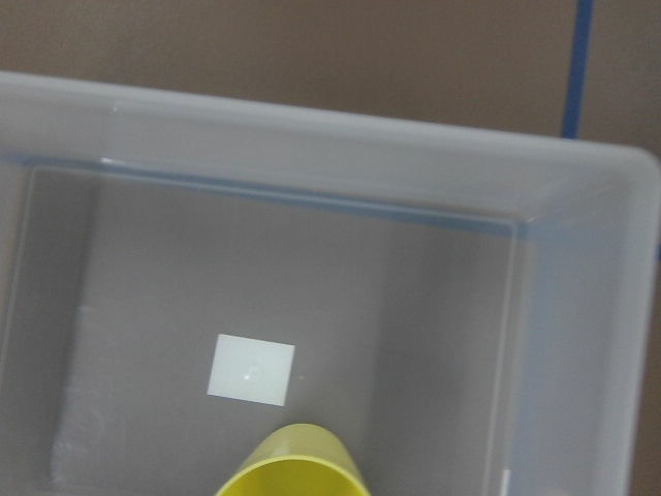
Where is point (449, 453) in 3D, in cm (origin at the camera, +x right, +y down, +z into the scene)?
(7.4, 12.7, 30.1)

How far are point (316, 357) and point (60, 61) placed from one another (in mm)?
260

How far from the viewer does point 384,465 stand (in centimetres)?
29.9

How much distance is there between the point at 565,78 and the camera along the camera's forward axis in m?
0.32

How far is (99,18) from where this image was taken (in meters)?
0.33

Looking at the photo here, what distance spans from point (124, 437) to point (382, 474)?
0.16 metres

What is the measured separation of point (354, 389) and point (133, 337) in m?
0.14

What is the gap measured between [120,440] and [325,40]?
288 millimetres

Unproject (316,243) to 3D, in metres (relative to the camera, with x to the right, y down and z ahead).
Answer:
(-0.009, -0.005, 0.307)

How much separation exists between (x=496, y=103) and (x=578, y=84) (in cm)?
5.2

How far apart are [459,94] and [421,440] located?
22.2 cm

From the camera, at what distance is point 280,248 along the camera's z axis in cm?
30.7

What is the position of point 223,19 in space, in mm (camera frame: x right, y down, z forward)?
(-72, -156, 324)

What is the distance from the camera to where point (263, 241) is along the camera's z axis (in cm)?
30.8

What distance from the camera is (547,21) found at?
31.8 cm

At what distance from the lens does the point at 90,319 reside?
0.30 meters

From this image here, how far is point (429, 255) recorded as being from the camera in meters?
0.31

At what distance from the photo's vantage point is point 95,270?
0.30 m
